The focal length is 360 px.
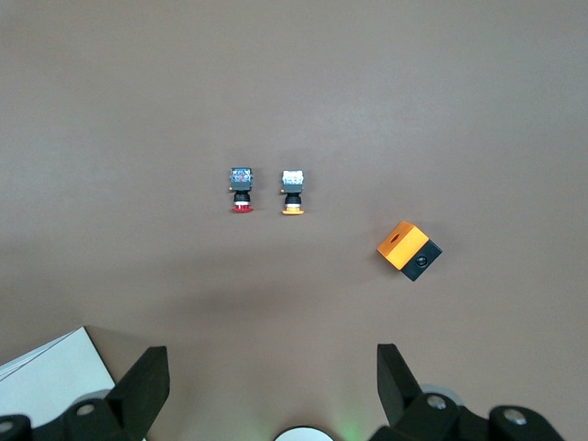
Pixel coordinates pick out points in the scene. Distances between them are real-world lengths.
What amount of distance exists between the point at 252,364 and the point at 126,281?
0.958 feet

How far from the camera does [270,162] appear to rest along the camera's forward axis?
645mm

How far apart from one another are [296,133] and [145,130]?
0.897 feet

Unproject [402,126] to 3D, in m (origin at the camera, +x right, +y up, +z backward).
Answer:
(0.190, 0.171, -0.632)

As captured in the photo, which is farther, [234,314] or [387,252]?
[234,314]

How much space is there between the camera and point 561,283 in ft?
2.180

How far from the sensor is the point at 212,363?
2.294 ft

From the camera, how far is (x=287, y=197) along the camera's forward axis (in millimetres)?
635

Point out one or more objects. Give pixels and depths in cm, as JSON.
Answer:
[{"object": "yellow-capped switch", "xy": [294, 192], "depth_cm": 62.6}, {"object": "orange block", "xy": [409, 250], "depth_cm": 58.6}, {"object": "red-capped switch", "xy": [241, 190], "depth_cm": 62.8}]

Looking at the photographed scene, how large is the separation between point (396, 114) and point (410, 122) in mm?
29

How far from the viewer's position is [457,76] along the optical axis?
0.619m

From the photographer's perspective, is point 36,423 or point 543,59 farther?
point 543,59

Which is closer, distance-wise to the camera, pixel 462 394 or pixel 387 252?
pixel 387 252

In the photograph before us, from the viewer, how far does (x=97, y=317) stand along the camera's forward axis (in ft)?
2.261

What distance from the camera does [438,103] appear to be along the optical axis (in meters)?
0.626

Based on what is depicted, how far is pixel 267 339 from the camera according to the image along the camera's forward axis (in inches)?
27.20

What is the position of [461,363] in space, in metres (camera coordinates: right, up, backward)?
(0.324, -0.277, -0.690)

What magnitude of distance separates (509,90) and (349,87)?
0.923 ft
